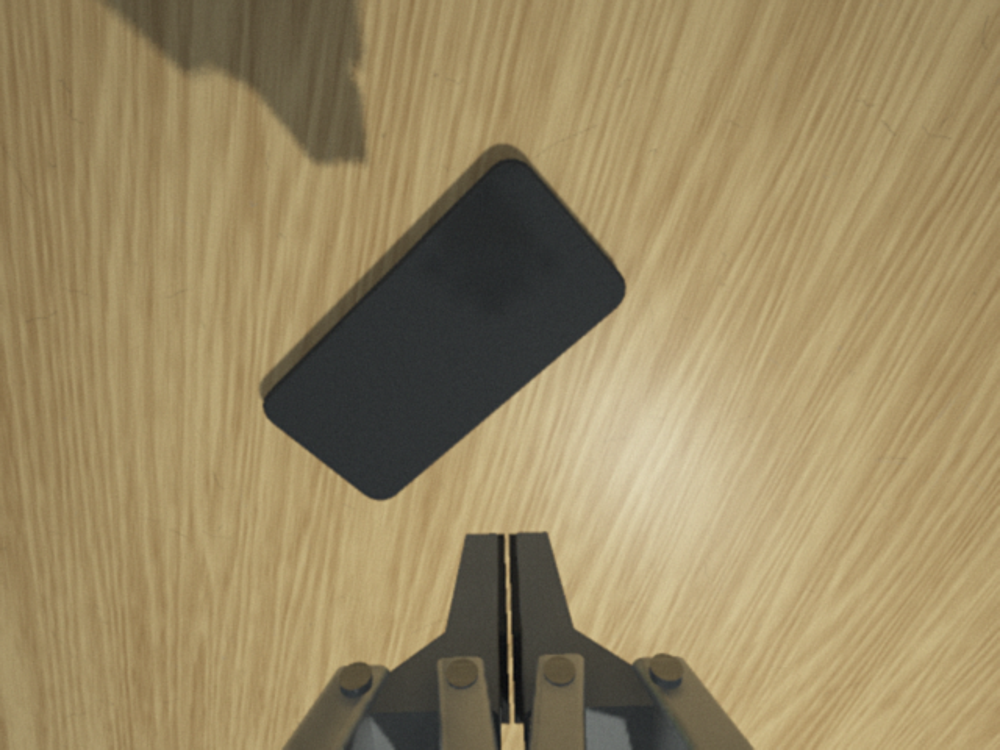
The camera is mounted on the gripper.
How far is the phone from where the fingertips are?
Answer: 11.3 cm
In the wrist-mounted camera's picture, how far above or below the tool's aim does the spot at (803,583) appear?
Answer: down by 11.7 cm
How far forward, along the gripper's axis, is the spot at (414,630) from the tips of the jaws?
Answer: 12.7 cm
